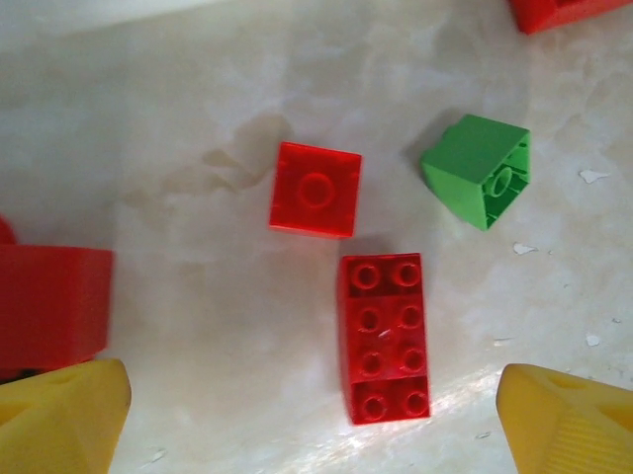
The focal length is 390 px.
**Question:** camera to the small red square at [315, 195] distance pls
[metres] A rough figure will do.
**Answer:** 0.15 m

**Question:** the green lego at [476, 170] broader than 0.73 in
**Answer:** yes

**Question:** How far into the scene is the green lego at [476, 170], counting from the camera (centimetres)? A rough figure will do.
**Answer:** 15 cm

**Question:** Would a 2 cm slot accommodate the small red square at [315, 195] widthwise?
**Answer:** no

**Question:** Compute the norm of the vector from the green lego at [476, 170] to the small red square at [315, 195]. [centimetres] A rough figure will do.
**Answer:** 6 cm

